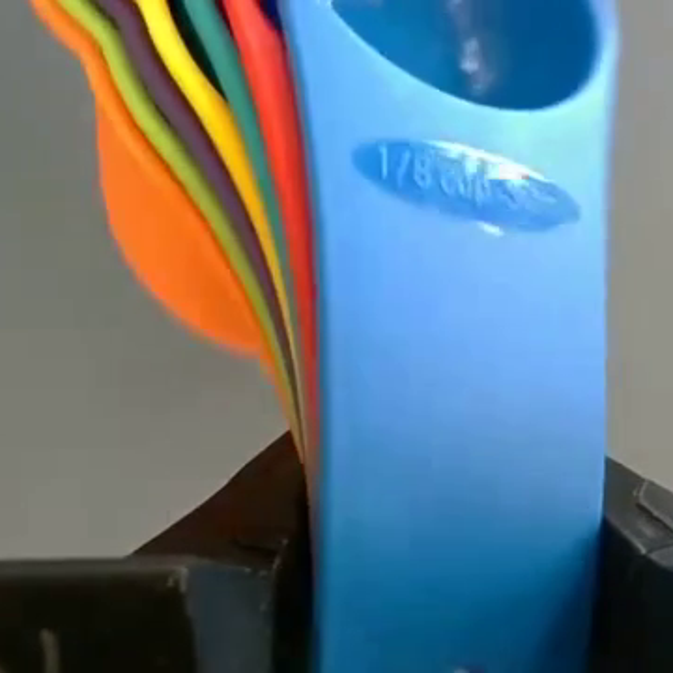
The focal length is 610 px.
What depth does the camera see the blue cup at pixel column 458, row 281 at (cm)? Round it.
6 cm
